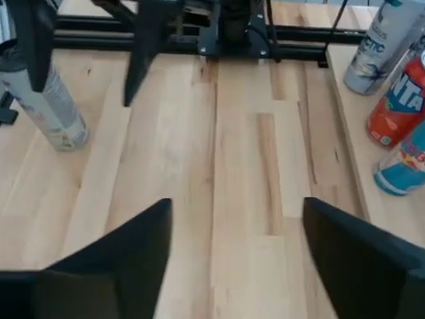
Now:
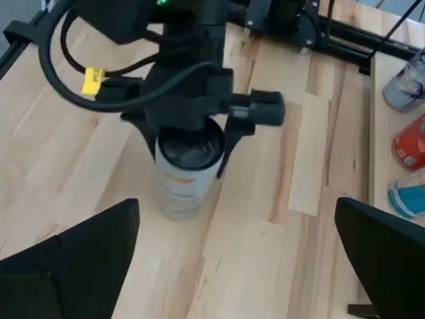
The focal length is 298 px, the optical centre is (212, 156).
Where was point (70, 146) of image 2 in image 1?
[58, 213]
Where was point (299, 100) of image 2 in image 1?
[269, 109]
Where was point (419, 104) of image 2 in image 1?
[380, 83]
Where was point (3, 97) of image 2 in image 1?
out of view
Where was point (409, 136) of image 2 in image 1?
[378, 117]
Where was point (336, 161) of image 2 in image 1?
[319, 158]
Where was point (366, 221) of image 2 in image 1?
on the gripper
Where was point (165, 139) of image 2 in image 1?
moved
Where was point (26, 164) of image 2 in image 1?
[20, 243]
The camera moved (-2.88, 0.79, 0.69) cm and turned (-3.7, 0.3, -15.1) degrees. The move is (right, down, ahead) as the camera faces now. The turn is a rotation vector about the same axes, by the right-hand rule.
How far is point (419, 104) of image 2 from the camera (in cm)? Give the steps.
Same point in image 1: (380, 83)
Lens distortion: small
With the camera's turn undone = (380, 83) rotated by (3.7, -0.3, 15.1) degrees = (396, 110)
Parallax in x = 396 − 419 = -23 px
Pixels from centre = 396 − 212 = 184 px
Depth = (focal length × move right − pixels from centre × move ahead) ÷ parallax = (298 × (-2.88) − 184 × 0.69) ÷ (-23) = (-858.24 − 126.96) ÷ (-23) = -985.2 ÷ (-23) = 42.8 cm
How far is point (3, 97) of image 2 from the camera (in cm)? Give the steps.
Same point in image 1: out of view, so can't triangulate
Depth ≈ 39.7 cm
